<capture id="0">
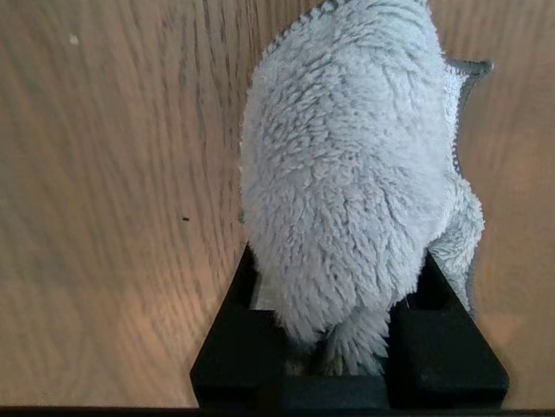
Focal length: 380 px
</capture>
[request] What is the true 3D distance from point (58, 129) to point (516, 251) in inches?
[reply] 10.4 in
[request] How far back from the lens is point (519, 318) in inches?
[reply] 10.3 in
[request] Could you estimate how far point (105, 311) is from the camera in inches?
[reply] 9.8 in
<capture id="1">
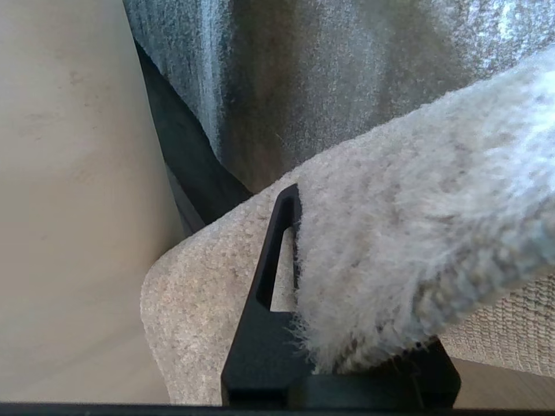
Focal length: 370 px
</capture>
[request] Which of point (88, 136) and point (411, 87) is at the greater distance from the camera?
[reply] point (411, 87)
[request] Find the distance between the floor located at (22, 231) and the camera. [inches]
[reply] 7.5 in
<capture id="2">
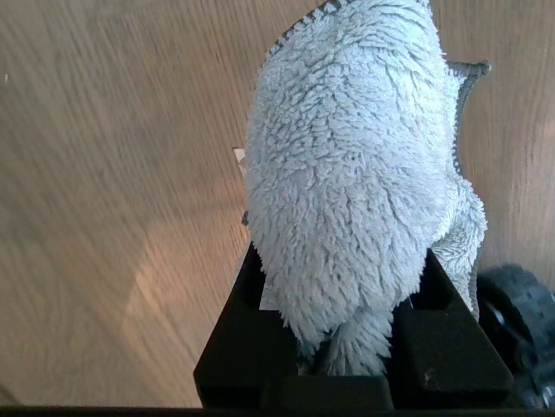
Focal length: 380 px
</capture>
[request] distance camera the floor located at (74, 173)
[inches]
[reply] 13.6 in
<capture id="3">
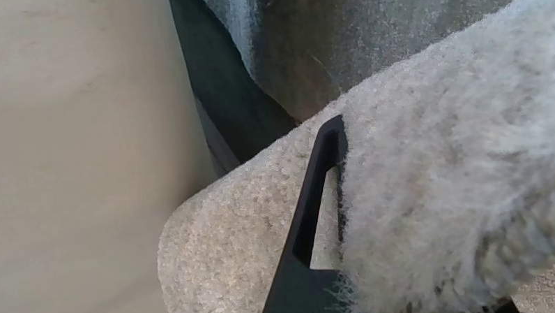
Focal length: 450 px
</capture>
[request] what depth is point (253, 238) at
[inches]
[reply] 6.6 in
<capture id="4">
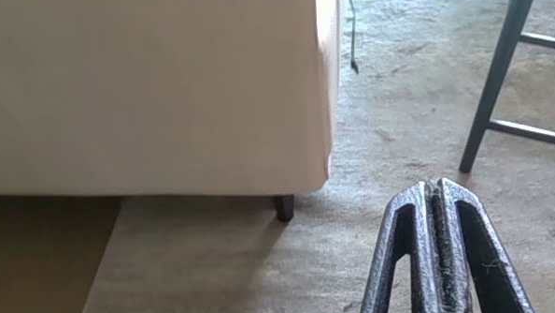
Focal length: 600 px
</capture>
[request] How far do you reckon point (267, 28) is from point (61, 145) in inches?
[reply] 16.4 in
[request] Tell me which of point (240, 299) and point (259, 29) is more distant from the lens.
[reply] point (240, 299)
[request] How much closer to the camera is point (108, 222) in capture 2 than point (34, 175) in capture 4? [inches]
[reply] 29.1 in
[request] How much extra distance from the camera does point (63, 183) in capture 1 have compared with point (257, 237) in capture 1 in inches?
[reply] 1.6 in
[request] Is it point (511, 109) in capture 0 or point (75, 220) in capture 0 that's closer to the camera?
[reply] point (511, 109) in capture 0
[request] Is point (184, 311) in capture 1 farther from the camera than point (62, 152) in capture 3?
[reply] nope
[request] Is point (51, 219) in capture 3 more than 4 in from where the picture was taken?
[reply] yep
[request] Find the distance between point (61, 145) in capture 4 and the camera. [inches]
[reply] 41.5 in
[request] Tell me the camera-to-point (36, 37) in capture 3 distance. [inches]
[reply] 6.6 in
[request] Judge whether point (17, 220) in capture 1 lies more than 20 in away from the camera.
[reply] nope
